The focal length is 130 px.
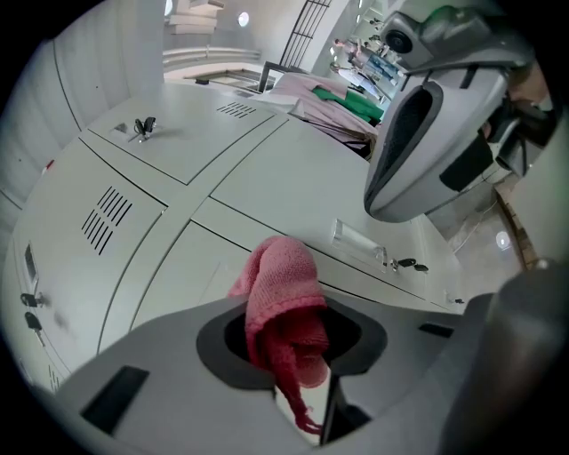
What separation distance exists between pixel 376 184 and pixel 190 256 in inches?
5.98

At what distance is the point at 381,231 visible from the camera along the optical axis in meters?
0.197

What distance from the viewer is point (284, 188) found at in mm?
163

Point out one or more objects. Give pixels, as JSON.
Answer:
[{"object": "pink cloth", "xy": [277, 284]}]

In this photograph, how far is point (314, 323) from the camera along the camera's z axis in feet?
0.209

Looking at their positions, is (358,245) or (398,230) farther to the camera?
(398,230)

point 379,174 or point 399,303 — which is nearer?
point 379,174

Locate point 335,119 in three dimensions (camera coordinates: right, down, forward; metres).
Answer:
(0.316, -0.675, 0.694)

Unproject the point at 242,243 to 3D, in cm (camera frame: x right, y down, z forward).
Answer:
(-4.0, 1.6, 12.0)

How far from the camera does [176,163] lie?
0.422ft

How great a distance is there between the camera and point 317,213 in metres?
0.164

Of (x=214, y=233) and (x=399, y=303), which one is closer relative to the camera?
(x=214, y=233)

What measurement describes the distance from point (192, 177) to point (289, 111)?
2.889 feet

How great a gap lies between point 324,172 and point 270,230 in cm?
13.8

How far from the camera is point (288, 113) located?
2.284ft

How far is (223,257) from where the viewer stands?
110 millimetres

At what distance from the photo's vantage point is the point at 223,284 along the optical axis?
101 mm

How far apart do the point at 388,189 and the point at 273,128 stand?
23.8 cm
